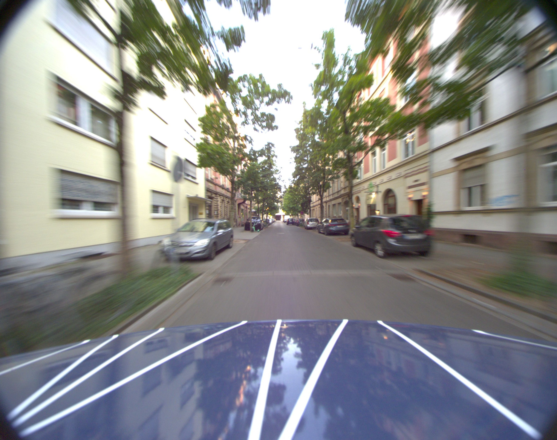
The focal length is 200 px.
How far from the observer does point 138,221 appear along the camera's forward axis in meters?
9.21

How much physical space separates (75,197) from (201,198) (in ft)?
33.2

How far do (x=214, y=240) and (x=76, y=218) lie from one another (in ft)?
14.7

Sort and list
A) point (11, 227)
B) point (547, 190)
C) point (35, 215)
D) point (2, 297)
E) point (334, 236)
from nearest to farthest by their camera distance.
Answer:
point (2, 297) → point (11, 227) → point (35, 215) → point (547, 190) → point (334, 236)

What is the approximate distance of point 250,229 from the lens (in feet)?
70.6

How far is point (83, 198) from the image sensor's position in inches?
266

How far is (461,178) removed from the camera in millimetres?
8949

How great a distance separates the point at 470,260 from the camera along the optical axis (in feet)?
21.4

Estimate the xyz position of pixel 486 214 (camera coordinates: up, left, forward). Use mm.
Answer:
(315, -8225, 7763)

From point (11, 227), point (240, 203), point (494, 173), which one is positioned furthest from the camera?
point (240, 203)

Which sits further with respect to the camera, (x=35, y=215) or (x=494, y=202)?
(x=494, y=202)

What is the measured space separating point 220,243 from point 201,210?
1023cm

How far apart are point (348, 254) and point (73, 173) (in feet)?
33.8

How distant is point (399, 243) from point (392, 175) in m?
9.85

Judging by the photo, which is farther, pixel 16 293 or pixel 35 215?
pixel 35 215

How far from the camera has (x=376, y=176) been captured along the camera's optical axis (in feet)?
53.5

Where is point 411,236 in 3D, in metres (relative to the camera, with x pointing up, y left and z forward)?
(-0.46, -4.31, 6.40)

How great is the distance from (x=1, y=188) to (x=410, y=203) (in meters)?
16.8

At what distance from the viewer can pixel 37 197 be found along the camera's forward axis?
5405 mm

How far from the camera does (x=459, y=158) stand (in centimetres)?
900

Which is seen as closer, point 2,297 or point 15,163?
point 2,297

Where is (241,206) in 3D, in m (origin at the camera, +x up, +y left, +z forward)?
(2.90, 6.88, 35.60)

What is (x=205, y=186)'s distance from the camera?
17.3 meters
